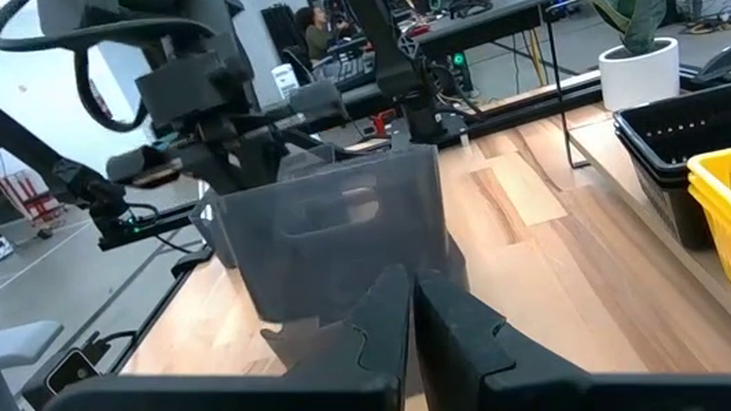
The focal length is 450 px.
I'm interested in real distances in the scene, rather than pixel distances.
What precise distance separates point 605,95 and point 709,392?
717 mm

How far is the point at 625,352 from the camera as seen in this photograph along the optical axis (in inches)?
10.80

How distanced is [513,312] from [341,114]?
206 mm

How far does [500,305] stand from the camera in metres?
0.349

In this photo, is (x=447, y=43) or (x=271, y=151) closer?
(x=271, y=151)

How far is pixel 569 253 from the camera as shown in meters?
0.378

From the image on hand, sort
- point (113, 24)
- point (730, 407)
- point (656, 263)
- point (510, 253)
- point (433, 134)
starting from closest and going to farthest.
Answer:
point (730, 407) → point (113, 24) → point (656, 263) → point (510, 253) → point (433, 134)

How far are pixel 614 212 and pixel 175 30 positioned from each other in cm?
39.6

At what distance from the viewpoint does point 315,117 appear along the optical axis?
352mm

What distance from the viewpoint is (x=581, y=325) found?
305 millimetres

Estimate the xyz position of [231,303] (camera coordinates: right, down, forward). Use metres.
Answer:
(-0.151, 0.110, 0.506)

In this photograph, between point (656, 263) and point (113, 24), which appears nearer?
point (113, 24)

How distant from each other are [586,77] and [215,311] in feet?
2.253

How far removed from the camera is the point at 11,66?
12.832 ft

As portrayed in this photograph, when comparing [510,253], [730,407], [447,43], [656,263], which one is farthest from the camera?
[447,43]

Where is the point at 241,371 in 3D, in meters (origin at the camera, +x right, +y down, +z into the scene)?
(-0.107, 0.144, 0.387)

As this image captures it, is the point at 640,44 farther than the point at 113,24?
Yes

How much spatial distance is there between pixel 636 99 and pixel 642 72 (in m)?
0.039

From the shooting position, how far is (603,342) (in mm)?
286

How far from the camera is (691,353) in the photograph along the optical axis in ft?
0.851

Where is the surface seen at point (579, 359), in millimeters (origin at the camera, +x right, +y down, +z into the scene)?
(137, 99, 281)

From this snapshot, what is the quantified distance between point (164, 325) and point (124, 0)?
36.2 cm

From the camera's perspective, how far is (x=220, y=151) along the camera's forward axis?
0.326 m
